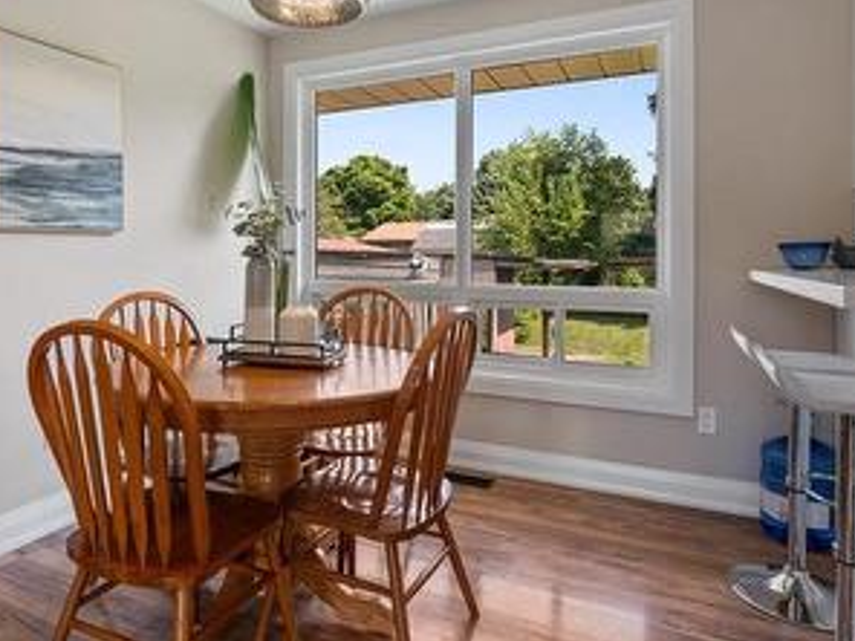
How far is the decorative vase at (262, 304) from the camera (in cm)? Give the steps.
Opposite edges: (262, 257), (259, 341)
Real size: about 26.9 cm
Size in the image = sqrt((262 - 259)^2 + (341 - 257)^2) = 84 px
Focal length: about 600 px
Depth = focal length * real size / size in the image = 600 * 26.9 / 84 = 192.1 cm
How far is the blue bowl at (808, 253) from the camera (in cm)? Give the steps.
Opposite edges: (777, 249), (832, 249)
Real size: about 18.3 cm
Size in the image = 832 - 777 = 55 px
Depth = focal length * real size / size in the image = 600 * 18.3 / 55 = 199.6 cm
